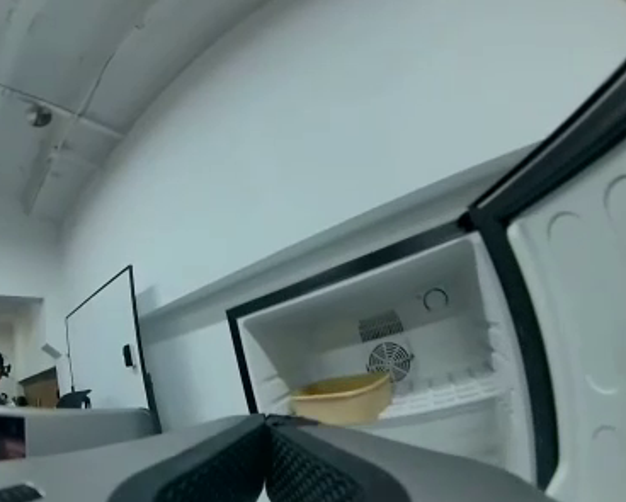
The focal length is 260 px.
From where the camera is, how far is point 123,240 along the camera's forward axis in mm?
1468

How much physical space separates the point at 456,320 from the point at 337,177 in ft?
2.067

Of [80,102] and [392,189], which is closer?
[392,189]

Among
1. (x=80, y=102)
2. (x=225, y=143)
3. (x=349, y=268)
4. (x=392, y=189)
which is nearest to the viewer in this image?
(x=349, y=268)

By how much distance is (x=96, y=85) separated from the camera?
131.9cm

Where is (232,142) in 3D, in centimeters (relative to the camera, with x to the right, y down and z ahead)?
(-37.4, -53.7, 117.8)

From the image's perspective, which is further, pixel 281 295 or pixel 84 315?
pixel 84 315

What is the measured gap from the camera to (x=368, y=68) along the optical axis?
0.958 metres

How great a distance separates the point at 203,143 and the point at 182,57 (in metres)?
0.915

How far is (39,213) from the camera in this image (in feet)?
6.707

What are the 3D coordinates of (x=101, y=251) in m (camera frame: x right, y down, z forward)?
(-1.650, -0.050, 1.615)

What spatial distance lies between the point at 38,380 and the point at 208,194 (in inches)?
156.08

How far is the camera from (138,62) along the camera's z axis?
1.384 meters

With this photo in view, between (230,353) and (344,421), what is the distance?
93.9 cm

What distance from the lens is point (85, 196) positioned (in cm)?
199.4

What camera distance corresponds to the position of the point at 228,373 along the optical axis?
110.3 centimetres

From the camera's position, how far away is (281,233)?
97.1cm

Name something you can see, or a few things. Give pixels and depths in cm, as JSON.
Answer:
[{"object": "container", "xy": [341, 399], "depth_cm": 33.8}]
